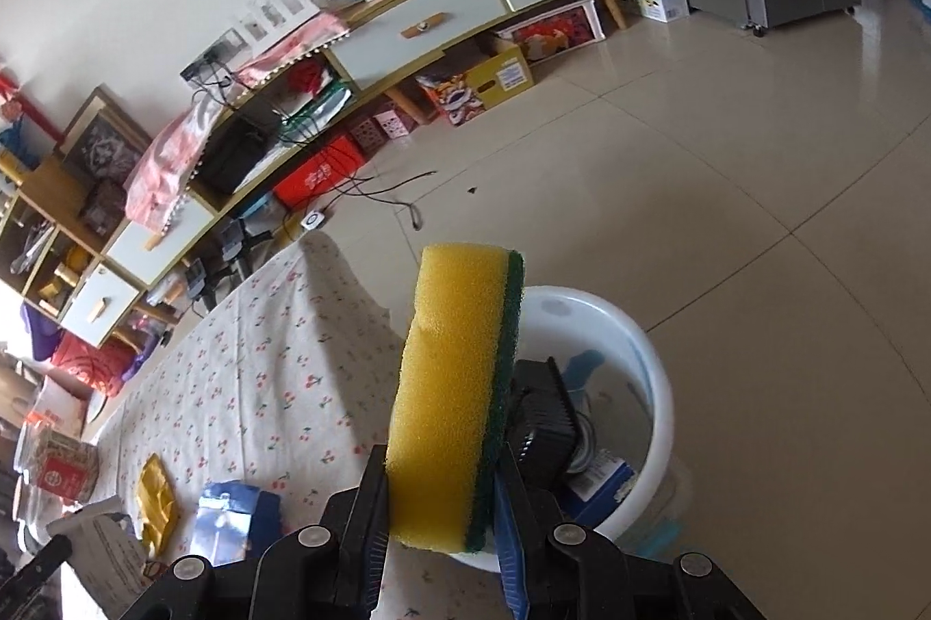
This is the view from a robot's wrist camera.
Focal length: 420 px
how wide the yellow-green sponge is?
~2.8 cm

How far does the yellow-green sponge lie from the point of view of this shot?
~10.5 cm

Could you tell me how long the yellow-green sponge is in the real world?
~8.0 cm

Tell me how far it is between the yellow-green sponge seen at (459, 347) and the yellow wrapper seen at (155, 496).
~43.8 cm

